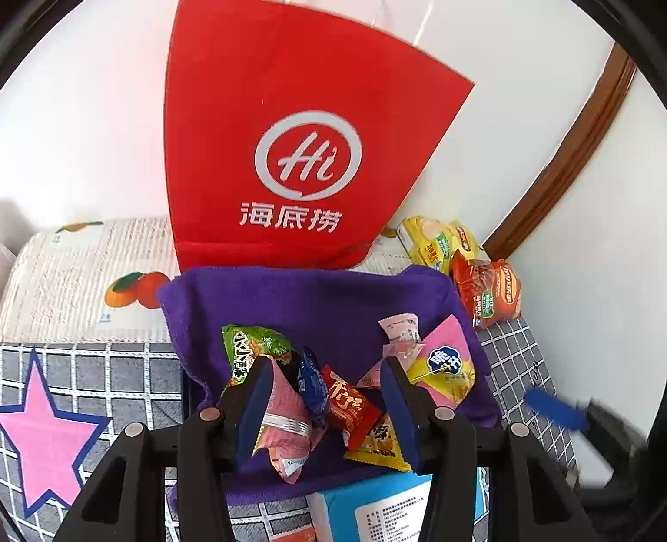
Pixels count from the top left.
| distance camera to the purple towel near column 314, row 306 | 28.4 centimeters |
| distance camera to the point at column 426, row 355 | 25.5 centimeters |
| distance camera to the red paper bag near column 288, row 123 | 16.6 centimeters |
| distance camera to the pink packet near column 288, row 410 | 16.1 centimeters |
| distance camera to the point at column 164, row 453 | 5.5 centimeters |
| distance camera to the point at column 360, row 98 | 16.1 centimeters |
